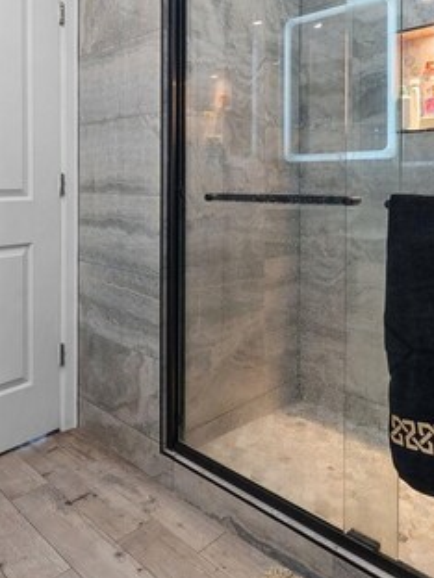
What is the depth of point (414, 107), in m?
2.031
